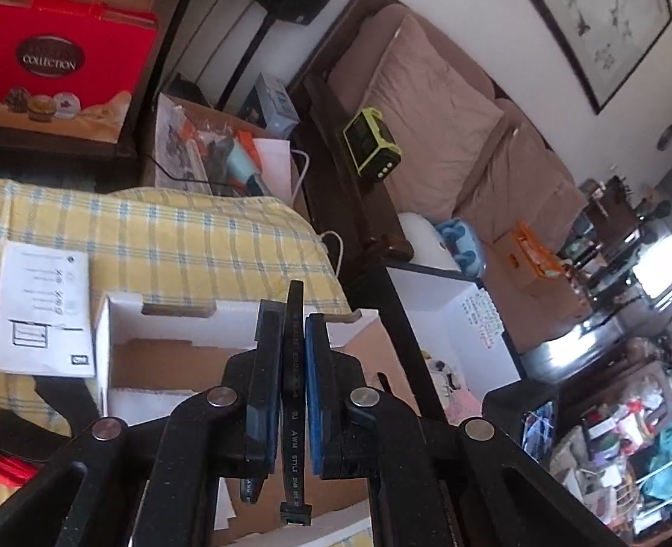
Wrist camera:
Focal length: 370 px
Depth-wise, of the yellow checked tablecloth @ column 174, row 227 and the open cardboard box @ column 126, row 324, the nearer is the open cardboard box.
The depth of the white leaflet @ column 44, row 312 is 0.21 m.
The spot at pixel column 413, row 216 has a depth from the camera of 0.97 m.
Measured from the camera, the spot at pixel column 410, row 475 is 0.06 m away.
